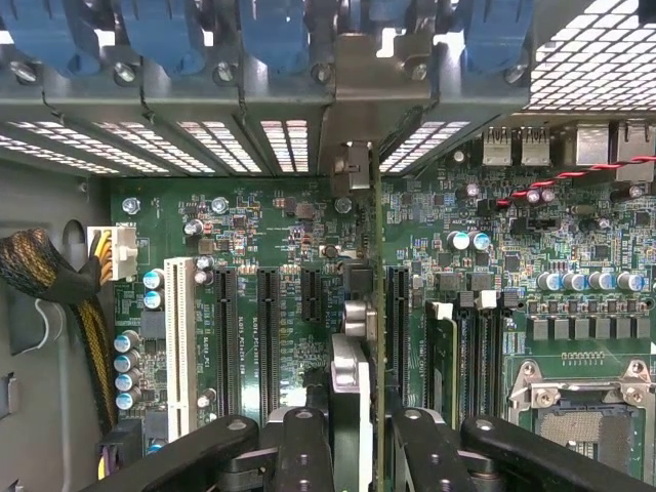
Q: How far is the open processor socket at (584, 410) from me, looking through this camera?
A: approx. 0.200 meters
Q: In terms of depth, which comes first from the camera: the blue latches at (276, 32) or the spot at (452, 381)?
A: the blue latches at (276, 32)
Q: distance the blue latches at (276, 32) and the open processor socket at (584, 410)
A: approx. 0.223 meters
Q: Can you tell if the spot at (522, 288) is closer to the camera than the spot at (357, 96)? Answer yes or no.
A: no
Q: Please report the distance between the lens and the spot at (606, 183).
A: approx. 0.194 meters
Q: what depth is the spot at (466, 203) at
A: approx. 0.197 meters
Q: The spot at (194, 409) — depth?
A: approx. 0.189 meters
